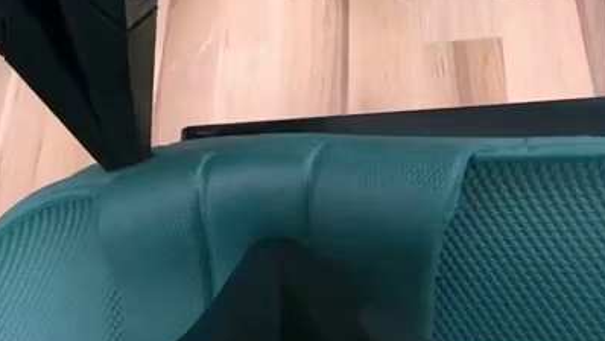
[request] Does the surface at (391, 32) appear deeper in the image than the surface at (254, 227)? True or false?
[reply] true
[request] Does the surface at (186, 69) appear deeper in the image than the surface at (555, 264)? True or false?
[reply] true
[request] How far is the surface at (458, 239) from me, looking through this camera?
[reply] about 107 mm
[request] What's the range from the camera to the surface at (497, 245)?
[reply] about 107 mm
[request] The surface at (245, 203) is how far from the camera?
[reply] about 106 mm
